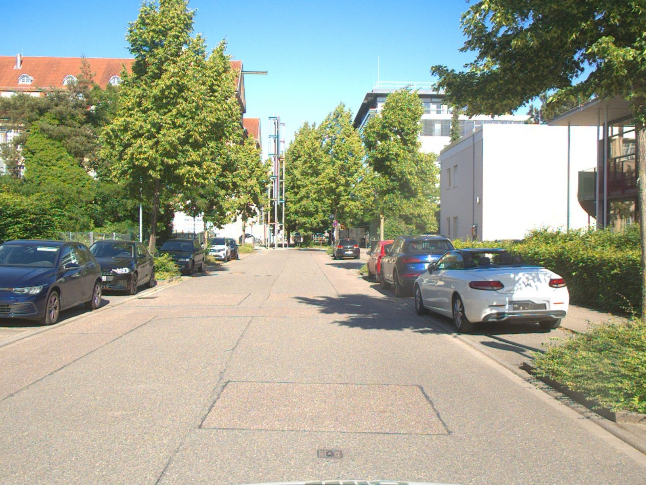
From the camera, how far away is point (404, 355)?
29.4ft

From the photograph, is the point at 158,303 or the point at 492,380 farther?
the point at 158,303

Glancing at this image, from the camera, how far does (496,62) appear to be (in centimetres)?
751

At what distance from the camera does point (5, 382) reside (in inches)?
284

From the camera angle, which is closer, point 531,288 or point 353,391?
point 353,391

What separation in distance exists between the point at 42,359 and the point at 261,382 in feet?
11.0

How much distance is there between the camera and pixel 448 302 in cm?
1196

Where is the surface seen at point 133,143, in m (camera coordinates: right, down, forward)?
(-6.16, -3.08, 21.24)

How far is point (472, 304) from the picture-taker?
35.3ft

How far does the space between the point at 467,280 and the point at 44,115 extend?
32.0 meters

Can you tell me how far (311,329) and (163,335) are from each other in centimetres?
255

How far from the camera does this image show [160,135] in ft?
75.1

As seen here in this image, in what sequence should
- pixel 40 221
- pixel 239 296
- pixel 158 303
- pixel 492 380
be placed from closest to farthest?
1. pixel 492 380
2. pixel 158 303
3. pixel 239 296
4. pixel 40 221

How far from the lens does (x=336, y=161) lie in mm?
61182

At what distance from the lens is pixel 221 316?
522 inches

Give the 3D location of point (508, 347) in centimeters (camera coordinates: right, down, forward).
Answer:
(273, 147, 962)

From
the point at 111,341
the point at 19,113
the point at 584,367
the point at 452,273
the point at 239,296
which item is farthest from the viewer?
the point at 19,113

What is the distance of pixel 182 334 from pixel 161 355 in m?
1.91

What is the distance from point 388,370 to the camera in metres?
7.98

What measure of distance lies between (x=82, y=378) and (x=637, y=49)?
6.76 m

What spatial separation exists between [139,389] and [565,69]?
19.1 feet

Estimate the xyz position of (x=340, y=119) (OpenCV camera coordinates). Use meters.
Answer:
(1.75, -11.45, 63.52)
